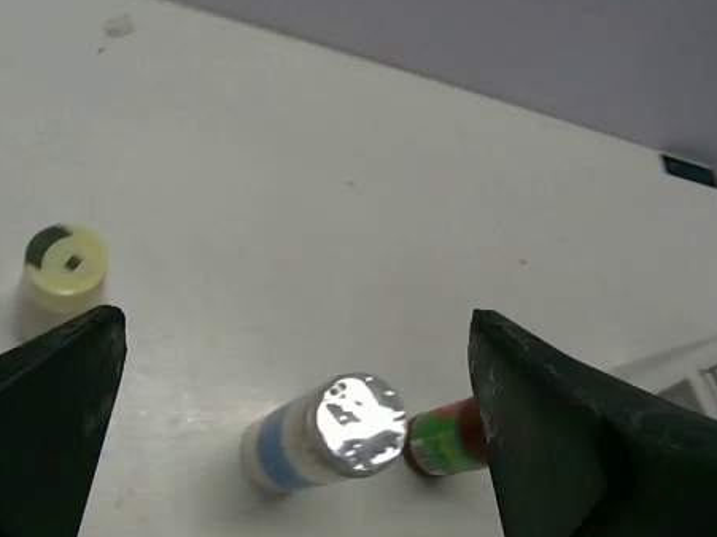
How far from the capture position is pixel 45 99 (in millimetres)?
508

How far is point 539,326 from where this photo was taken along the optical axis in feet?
2.15

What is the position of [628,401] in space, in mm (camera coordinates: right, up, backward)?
(39, -19, -92)

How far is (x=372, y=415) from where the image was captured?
0.36 meters

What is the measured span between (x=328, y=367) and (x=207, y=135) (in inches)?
9.37

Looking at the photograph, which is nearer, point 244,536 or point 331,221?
point 244,536

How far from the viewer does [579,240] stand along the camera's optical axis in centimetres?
73.3

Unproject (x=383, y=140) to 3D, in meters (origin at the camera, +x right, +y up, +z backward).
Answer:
(0.026, 0.135, -0.660)

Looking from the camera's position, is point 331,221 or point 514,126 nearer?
point 331,221

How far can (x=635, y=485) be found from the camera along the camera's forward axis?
2.91 inches

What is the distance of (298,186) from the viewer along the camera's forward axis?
0.59 metres

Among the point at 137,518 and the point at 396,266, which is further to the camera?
the point at 396,266

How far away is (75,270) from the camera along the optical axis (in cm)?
36.2

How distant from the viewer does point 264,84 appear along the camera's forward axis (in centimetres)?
61.7

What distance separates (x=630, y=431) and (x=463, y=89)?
2.344 feet

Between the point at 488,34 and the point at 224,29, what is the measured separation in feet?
0.92

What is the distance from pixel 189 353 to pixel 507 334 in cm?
39.6

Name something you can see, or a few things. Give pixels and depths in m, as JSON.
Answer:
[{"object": "sauce bottle", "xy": [444, 439], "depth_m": 0.480}, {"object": "cream bottle", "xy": [65, 264], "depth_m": 0.360}, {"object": "shaker", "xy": [328, 432], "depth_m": 0.349}]
